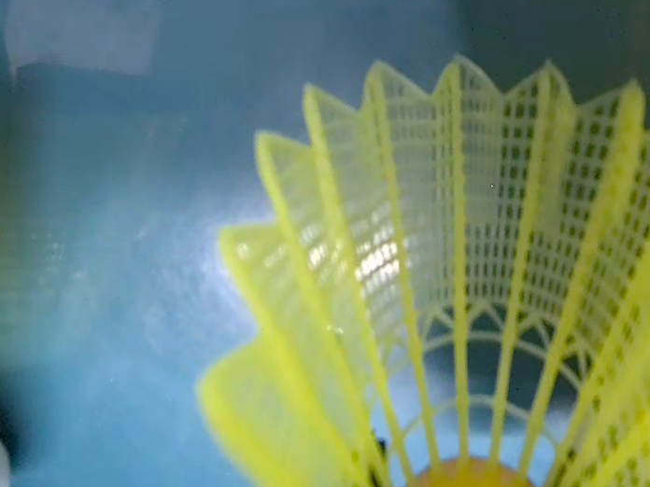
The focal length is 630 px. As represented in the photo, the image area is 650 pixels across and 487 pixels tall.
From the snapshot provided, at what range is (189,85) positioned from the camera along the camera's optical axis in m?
0.107

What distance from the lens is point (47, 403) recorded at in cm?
14.8

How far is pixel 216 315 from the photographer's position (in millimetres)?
127

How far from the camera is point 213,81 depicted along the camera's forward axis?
0.348ft

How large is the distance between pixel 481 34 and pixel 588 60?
1.7 cm

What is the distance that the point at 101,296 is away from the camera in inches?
5.21

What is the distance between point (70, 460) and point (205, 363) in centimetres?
4.1

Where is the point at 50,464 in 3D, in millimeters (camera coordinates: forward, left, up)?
(155, 54, -41)

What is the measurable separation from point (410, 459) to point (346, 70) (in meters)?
0.060

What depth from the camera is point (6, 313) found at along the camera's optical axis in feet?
0.460

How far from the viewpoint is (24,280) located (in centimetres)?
13.5

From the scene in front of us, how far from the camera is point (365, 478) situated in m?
0.095

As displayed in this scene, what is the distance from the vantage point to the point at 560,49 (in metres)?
0.086

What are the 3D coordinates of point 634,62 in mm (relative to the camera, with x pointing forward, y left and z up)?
(84, -46, 25)

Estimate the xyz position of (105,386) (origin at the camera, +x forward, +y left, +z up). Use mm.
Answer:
(142, 41, -25)
